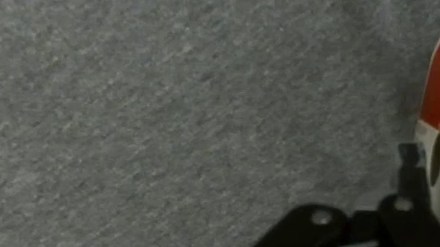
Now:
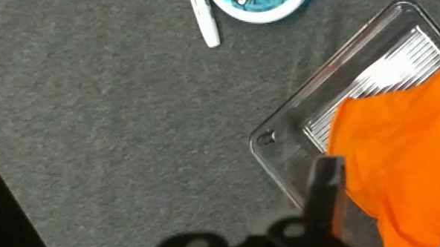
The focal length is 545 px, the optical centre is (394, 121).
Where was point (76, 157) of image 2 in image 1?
out of view
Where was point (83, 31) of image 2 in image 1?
out of view
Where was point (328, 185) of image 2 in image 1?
on the gripper
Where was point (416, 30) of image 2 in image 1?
out of view
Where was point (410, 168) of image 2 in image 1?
out of view
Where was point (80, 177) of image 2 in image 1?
out of view
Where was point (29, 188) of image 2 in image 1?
out of view
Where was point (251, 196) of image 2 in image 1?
out of view
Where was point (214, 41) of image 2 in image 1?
out of view
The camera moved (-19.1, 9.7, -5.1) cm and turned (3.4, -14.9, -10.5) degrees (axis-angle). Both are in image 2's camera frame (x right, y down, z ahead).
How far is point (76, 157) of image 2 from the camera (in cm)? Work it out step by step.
In image 1: out of view, so can't triangulate
Estimated depth ≈ 41.5 cm
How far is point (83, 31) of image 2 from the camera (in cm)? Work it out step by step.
In image 1: out of view, so can't triangulate
Estimated depth ≈ 39.3 cm
